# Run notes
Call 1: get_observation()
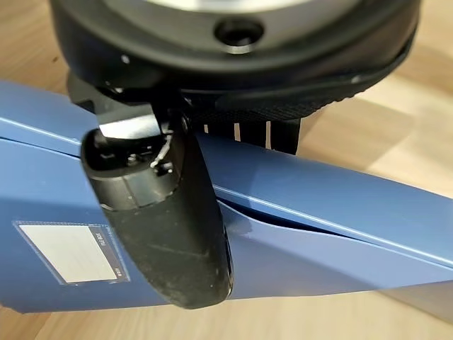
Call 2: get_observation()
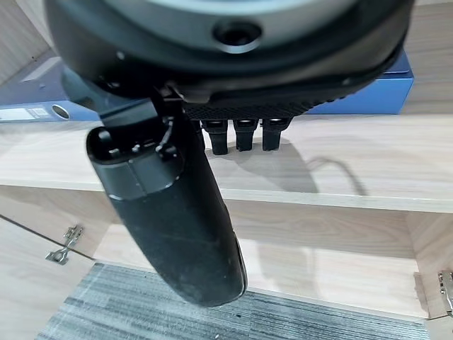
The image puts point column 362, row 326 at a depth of 422 millimeters.
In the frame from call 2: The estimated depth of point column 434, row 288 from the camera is 345 millimeters.
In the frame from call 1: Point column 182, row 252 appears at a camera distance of 68 millimeters.
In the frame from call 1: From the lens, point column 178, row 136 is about 62 millimeters away.
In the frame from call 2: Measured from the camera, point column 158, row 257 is 73 millimeters away.
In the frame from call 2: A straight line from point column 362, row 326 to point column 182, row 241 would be 529 millimeters long.
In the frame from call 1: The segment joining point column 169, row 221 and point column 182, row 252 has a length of 13 millimeters.
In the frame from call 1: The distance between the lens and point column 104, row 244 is 123 millimeters.
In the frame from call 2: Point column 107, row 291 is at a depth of 628 millimeters.
